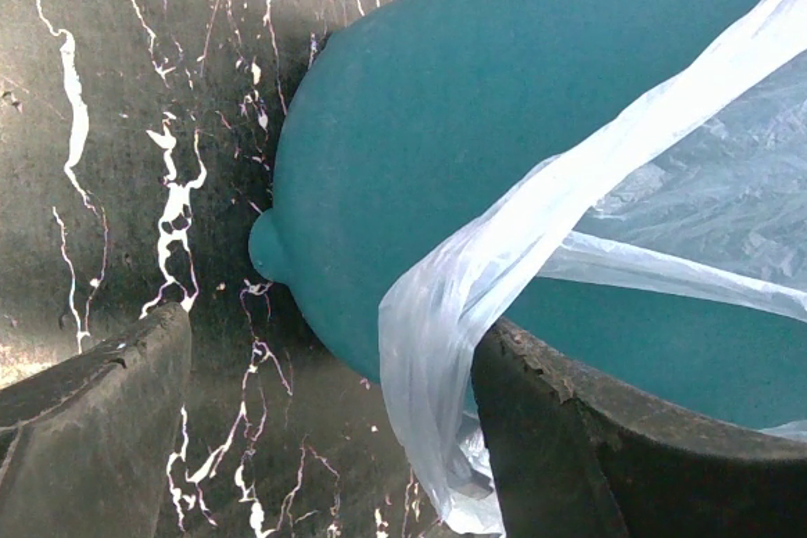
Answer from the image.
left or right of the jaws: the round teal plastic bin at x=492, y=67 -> I'd say right.
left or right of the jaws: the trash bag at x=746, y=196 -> I'd say right.
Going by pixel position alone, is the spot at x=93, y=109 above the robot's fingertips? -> Yes.
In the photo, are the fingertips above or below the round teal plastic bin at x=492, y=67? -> In the photo, the fingertips are below the round teal plastic bin at x=492, y=67.
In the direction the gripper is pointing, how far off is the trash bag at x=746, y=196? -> Estimated 2.9 centimetres.
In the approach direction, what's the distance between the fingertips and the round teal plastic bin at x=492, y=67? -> The round teal plastic bin at x=492, y=67 is 8.7 centimetres ahead.
